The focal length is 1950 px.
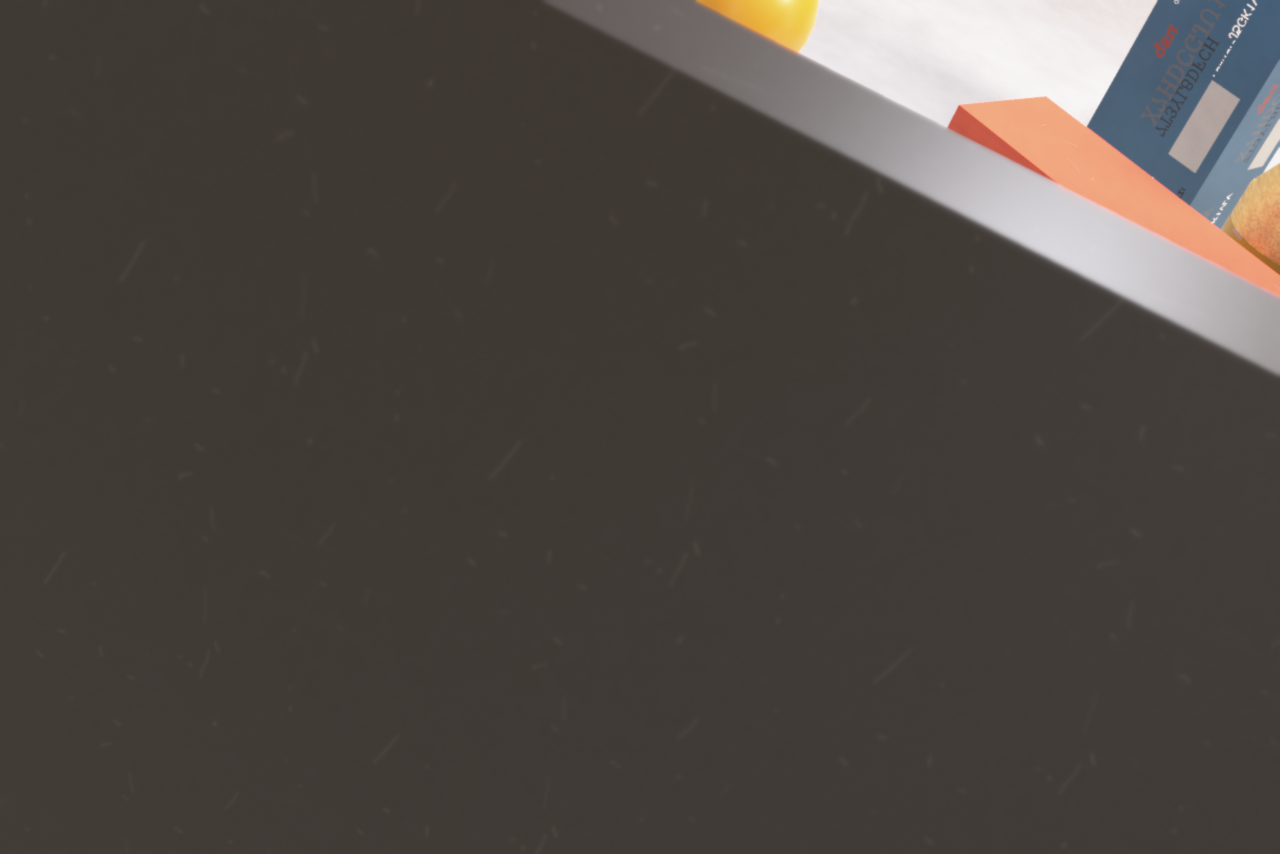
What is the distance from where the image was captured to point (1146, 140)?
3.057ft

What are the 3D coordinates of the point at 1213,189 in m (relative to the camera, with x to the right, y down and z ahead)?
(0.274, -0.114, 0.932)

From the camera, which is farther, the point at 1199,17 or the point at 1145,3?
the point at 1145,3

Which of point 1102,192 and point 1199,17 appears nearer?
point 1102,192

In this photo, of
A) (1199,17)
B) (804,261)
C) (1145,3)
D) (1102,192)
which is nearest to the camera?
(804,261)

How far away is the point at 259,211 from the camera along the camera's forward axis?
0.241 metres

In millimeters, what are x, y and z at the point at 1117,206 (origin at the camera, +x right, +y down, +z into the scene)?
(177, -82, 723)

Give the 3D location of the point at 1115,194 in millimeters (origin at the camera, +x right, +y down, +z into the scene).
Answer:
(178, -87, 731)

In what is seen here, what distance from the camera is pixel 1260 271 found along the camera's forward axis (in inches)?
28.46

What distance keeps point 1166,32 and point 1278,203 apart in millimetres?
192

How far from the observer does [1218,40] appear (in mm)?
897

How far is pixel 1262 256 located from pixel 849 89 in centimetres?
57.1

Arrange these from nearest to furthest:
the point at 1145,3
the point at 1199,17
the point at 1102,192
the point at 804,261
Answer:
1. the point at 804,261
2. the point at 1102,192
3. the point at 1199,17
4. the point at 1145,3

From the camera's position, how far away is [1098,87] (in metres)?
1.082

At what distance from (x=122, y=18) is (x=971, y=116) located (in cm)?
54.6

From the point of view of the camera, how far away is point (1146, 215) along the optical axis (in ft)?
2.381

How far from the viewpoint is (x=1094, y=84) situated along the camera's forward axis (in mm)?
1083

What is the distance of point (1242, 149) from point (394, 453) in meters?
0.755

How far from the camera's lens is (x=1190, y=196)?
0.922 meters

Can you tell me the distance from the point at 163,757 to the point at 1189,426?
0.161 meters

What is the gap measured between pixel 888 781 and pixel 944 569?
34mm

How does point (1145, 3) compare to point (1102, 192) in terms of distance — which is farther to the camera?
point (1145, 3)

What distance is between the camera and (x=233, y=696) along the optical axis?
0.923 feet
